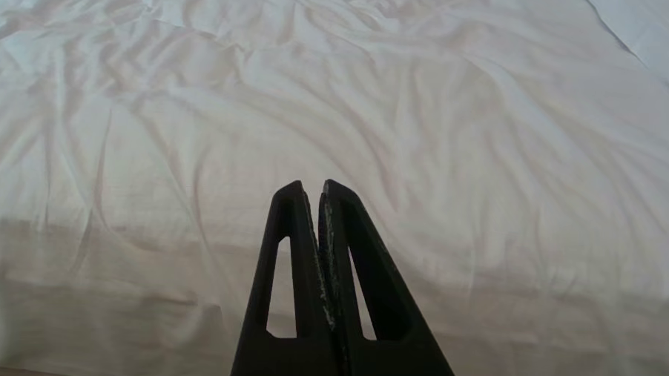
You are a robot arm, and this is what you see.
For this photo, is the point at (12,18) or the point at (385,154) closer to the camera? Answer in a sentence. The point at (385,154) is closer to the camera.
For this photo, is the point at (595,38) or the point at (479,97) closer to the camera? Answer in a sentence. The point at (479,97) is closer to the camera.
For this photo, is the point at (654,12) or the point at (243,165) closer to the camera? Answer in a sentence. The point at (243,165) is closer to the camera.
Is the point at (90,147) less than 80 centimeters away from where the picture was taken? Reply YES or NO. YES
I'd like to know the distance between the point at (12,18) and the point at (654,12). [centimetres] Tell me briefly. Just about 75.7 centimeters.
